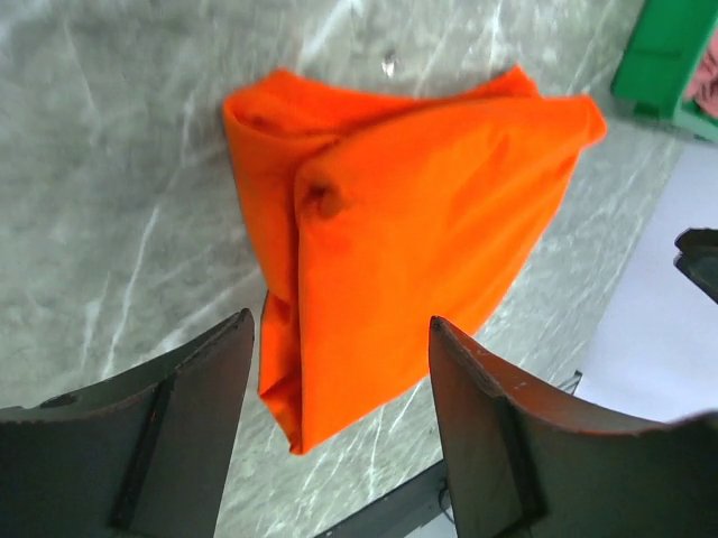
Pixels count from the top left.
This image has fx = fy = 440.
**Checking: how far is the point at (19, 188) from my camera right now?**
roughly 15.7cm

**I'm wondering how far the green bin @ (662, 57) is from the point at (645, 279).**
roughly 44.2cm

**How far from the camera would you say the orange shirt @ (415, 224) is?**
roughly 23.4cm

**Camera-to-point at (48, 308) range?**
roughly 18.1cm

